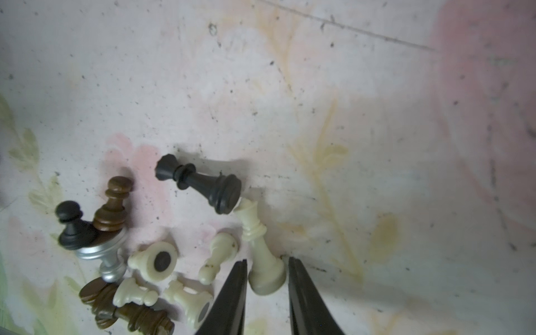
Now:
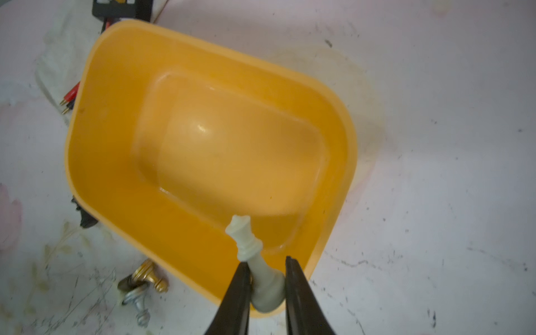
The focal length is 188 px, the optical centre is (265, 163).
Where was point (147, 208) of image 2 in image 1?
out of view
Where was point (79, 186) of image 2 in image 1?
out of view
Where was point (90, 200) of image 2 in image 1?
out of view
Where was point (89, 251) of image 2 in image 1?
out of view
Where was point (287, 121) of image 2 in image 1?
out of view
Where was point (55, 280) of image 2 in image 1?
out of view
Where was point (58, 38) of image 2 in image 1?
out of view
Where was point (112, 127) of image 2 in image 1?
out of view
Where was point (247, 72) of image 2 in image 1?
out of view
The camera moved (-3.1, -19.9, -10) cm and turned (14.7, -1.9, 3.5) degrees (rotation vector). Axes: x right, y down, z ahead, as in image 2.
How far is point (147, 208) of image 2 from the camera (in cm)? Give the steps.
In image 1: out of view, so can't triangulate
Depth by eye ≈ 20.0 cm
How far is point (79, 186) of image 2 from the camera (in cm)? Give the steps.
In image 1: out of view, so can't triangulate
Depth by eye ≈ 18.0 cm
